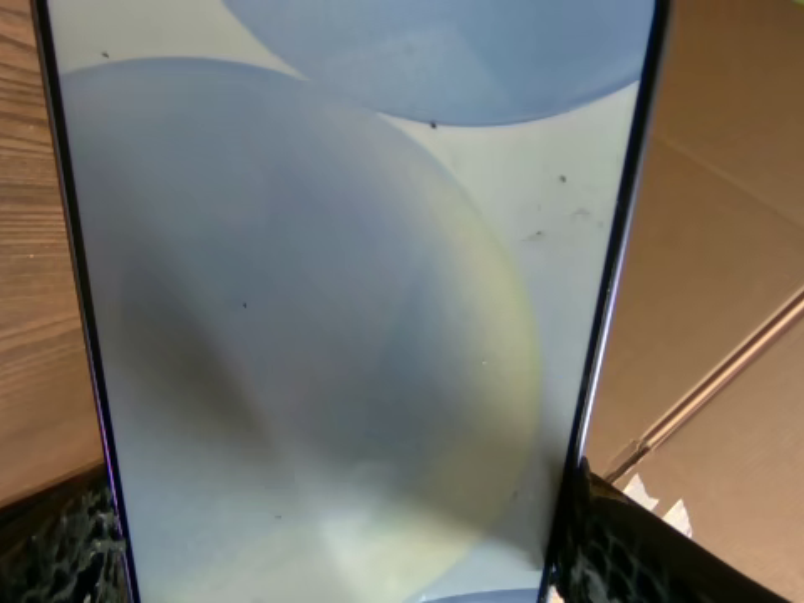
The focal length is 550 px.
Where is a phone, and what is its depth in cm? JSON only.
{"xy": [350, 161], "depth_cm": 7.2}
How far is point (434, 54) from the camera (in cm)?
6.9
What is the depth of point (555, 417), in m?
0.09
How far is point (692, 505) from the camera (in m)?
0.85
